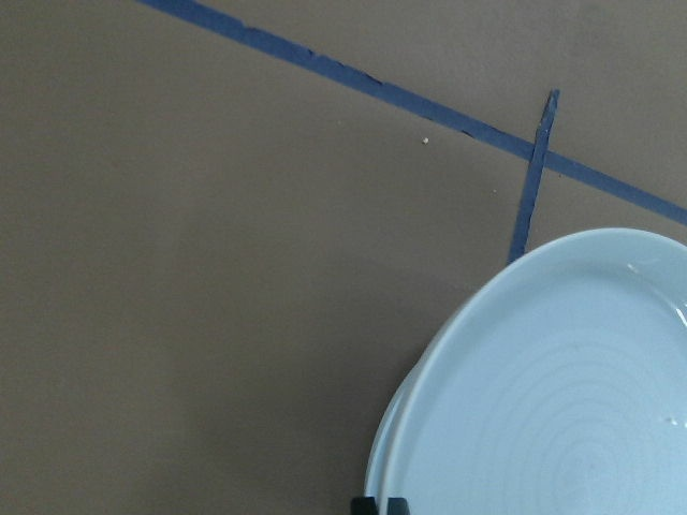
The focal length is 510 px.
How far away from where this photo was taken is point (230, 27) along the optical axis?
0.229 m

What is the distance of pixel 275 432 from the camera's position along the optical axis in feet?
0.769

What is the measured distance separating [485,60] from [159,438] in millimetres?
253

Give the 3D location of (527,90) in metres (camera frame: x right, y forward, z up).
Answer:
(0.106, 0.289, 0.101)

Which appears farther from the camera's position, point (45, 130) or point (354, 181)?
point (354, 181)

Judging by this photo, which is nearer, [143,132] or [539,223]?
[143,132]

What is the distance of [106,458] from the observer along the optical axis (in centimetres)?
20.8

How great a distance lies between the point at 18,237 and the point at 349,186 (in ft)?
0.469

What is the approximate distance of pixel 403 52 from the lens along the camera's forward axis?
0.860 ft

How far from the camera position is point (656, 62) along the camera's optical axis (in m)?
0.325

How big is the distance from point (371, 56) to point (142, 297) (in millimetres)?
161

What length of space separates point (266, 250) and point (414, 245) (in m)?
0.077

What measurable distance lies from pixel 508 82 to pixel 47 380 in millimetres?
271

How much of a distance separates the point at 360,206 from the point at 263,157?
0.053m

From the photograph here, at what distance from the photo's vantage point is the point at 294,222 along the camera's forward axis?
0.240 metres

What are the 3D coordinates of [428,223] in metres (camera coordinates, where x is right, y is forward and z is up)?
(0.045, 0.265, 0.023)

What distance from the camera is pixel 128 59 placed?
21.5 cm

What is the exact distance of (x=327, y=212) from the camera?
246mm

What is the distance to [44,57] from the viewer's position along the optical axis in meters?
0.202

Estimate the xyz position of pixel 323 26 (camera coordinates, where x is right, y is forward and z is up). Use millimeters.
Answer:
(-9, 246, 117)

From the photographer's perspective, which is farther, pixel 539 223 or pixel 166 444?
pixel 539 223
